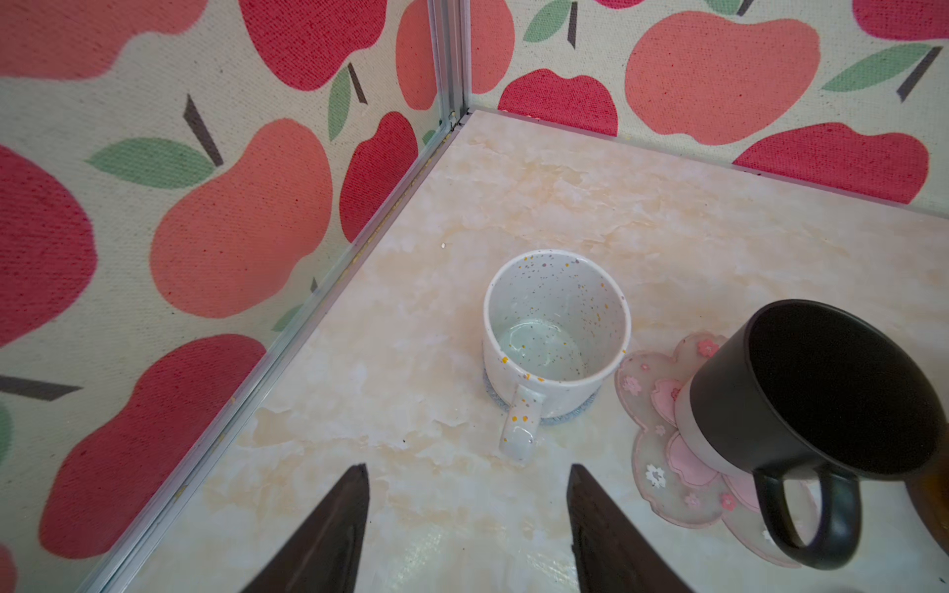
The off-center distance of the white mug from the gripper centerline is 83 millimeters right.
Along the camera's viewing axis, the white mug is 291 millimeters out.
